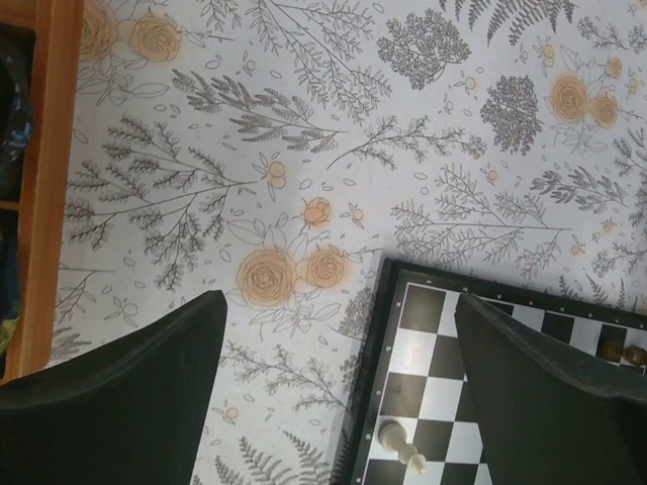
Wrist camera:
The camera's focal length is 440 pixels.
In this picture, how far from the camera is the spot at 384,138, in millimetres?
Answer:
307 millimetres
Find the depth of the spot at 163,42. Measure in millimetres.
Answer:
265 millimetres
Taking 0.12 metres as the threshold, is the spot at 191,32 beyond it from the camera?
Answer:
yes
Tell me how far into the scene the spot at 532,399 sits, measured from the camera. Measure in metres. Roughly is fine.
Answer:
0.09 metres
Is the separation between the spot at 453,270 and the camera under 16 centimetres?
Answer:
no
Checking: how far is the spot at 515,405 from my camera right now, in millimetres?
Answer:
96 millimetres
